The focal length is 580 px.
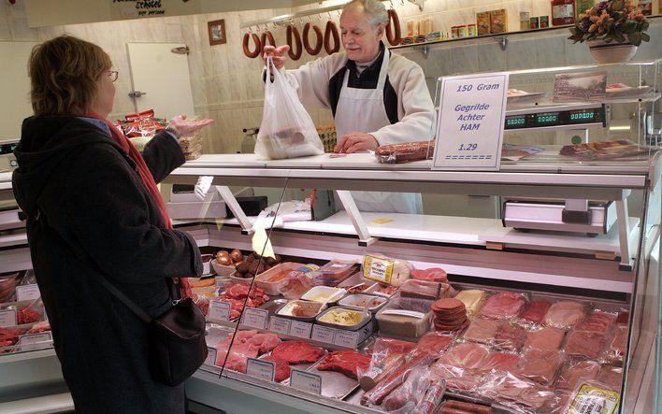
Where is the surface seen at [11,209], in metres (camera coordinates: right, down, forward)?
(-2.02, 0.02, 3.66)

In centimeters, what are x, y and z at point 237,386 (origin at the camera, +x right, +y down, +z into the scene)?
(-37, 71, 228)

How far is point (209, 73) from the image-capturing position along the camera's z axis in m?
8.62

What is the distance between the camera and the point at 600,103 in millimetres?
1948

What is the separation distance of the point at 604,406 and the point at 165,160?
189cm

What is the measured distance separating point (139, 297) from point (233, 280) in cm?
107

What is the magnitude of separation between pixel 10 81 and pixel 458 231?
632cm

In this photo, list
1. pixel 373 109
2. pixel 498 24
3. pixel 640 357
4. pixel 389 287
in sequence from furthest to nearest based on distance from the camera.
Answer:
pixel 498 24, pixel 373 109, pixel 389 287, pixel 640 357

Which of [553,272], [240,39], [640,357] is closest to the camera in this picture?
[640,357]

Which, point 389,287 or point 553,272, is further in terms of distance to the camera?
point 389,287

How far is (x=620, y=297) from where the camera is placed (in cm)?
225

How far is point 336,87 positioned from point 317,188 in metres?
1.67

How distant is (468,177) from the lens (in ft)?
6.48

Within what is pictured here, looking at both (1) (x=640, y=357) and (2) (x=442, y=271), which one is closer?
(1) (x=640, y=357)

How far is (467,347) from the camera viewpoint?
7.57 ft

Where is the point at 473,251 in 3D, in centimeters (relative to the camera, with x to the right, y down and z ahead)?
(65, 20, 264)

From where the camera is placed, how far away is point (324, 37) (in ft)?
21.9

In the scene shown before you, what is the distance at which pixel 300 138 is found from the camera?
2672mm

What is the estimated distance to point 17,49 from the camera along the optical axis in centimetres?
702

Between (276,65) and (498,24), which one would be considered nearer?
(276,65)

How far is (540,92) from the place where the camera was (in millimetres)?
2051

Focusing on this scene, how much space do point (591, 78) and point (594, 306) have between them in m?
0.94

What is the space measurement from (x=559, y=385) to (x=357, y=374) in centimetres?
72
